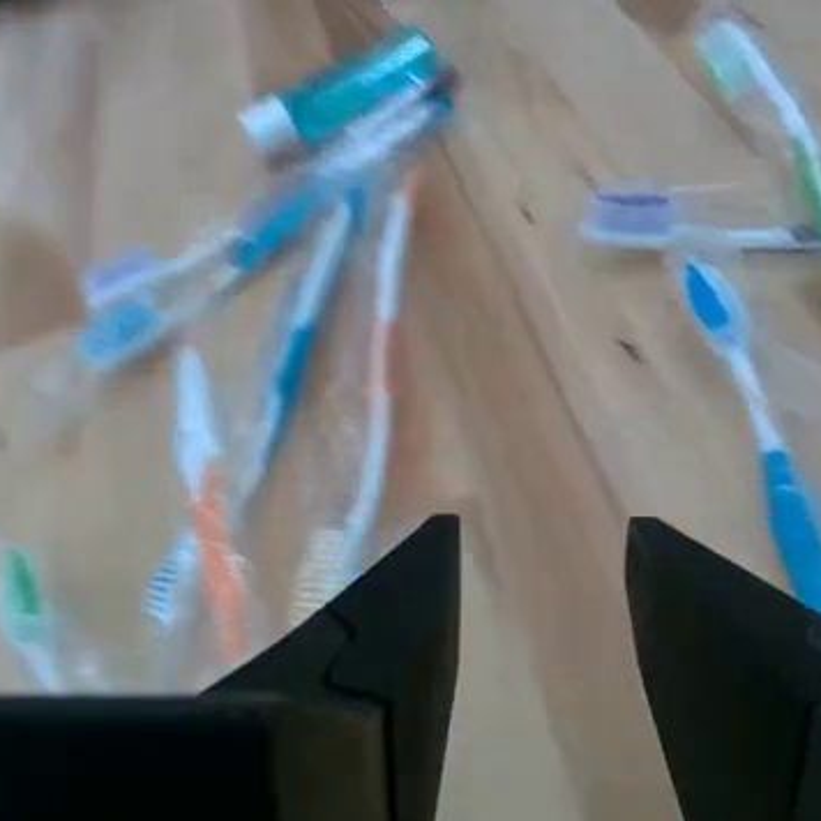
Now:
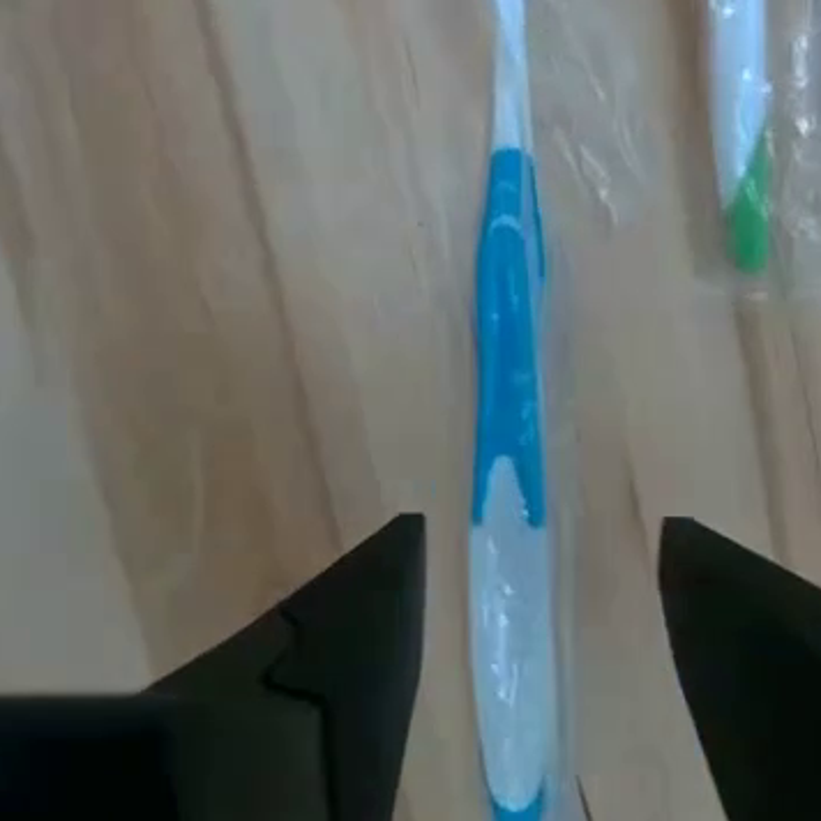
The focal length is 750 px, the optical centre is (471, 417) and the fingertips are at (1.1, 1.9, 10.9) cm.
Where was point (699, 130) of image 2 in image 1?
out of view
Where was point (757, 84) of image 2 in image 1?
out of view
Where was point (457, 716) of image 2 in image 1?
out of view
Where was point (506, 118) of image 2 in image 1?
[765, 431]
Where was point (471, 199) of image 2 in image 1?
[756, 481]
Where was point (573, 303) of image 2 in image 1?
out of view
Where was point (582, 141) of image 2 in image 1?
out of view
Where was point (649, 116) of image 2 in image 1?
out of view
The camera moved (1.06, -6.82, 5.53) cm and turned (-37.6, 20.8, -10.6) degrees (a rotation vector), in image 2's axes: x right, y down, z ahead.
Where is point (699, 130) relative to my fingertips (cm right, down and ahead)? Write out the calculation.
Same point in image 1: out of view, so can't triangulate
Depth ≈ 13.1 cm
Right of the camera = (x - centre x) * depth / focal length = (699 - 471) * 13.1 / 750 = 4.0 cm
Down from the camera = (y - centre y) * depth / focal length = (130 - 417) * 13.1 / 750 = -5.0 cm
From the fingertips = (right, down, depth) - fingertips = (4.0, -5.0, 13.1) - (1.1, 1.9, 10.9) = (2.9, -6.9, 2.2) cm
Between the fingers? no
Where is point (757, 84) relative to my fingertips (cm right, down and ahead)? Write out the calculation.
Same point in image 1: out of view, so can't triangulate
Depth ≈ 13.2 cm
Right of the camera = (x - centre x) * depth / focal length = (757 - 471) * 13.2 / 750 = 5.0 cm
Down from the camera = (y - centre y) * depth / focal length = (84 - 417) * 13.2 / 750 = -5.9 cm
From the fingertips = (right, down, depth) - fingertips = (5.0, -5.9, 13.2) - (1.1, 1.9, 10.9) = (3.9, -7.8, 2.3) cm
Between the fingers? no
